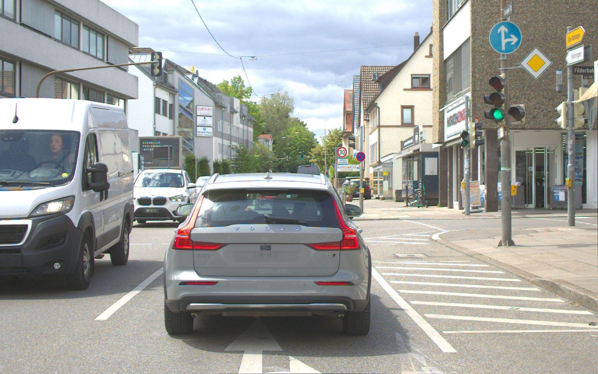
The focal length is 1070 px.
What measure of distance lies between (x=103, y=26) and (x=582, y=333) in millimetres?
57260

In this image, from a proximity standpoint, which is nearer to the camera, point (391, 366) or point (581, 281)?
point (391, 366)

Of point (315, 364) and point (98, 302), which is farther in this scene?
point (98, 302)

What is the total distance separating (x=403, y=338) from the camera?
988cm

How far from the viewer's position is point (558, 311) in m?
11.7

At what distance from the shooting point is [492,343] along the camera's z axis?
9522mm

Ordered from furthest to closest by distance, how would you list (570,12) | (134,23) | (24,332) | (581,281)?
1. (134,23)
2. (570,12)
3. (581,281)
4. (24,332)

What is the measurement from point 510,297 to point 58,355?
246 inches

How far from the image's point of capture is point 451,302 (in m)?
12.4

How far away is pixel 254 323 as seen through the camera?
897 cm

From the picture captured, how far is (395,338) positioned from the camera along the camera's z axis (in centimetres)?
972

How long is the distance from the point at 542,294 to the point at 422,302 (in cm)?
176

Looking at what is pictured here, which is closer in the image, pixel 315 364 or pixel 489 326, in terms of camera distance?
pixel 315 364

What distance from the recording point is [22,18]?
5196cm

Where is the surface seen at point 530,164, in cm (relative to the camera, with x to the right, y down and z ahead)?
(1044, -85, 4761)

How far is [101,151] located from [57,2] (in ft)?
145

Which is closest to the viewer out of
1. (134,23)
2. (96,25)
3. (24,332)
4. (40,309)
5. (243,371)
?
(243,371)

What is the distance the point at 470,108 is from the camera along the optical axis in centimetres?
4119

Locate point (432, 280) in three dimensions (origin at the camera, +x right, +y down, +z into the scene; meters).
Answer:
(1.86, 1.33, 14.67)

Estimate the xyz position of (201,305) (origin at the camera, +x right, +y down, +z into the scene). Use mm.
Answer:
(-774, 980, 8596)

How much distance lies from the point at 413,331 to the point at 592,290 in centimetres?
329

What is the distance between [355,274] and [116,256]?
24.9 ft

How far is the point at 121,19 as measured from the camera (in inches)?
2626
